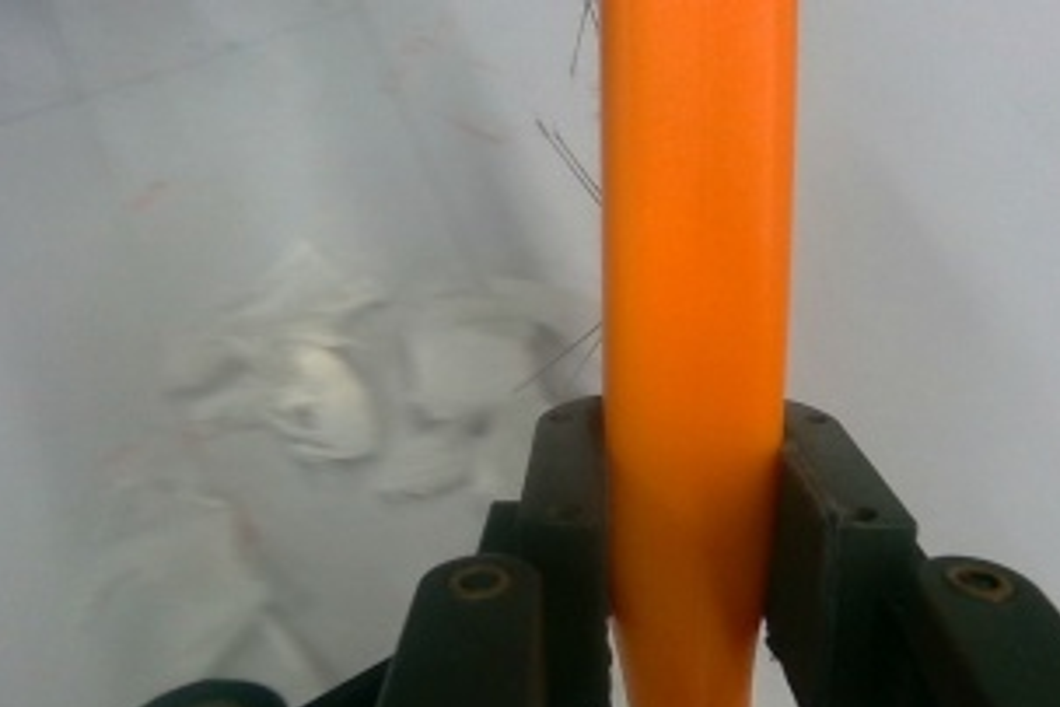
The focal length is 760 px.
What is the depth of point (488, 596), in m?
0.070
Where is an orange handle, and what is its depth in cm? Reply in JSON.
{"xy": [694, 54], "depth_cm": 8.0}
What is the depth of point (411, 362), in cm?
22.3
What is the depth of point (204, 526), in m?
0.207
